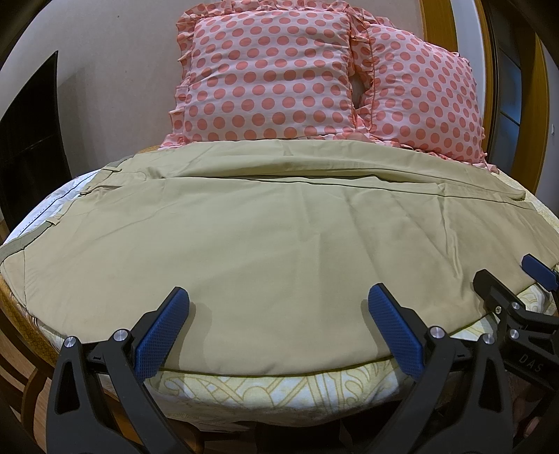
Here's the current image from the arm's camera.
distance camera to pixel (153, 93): 48.7 cm
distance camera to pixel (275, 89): 40.1 cm
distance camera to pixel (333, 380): 7.5 cm
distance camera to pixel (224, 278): 12.9 cm
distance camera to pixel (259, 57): 37.7 cm
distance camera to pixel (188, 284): 12.2 cm
